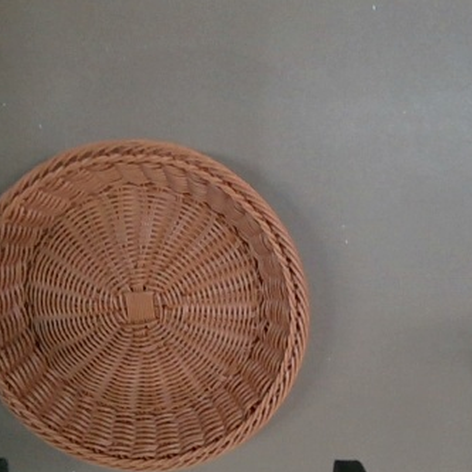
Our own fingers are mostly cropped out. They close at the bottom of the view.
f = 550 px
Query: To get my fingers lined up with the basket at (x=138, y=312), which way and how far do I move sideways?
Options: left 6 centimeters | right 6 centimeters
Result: left 6 centimeters
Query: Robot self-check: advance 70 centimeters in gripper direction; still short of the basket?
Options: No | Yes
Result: No
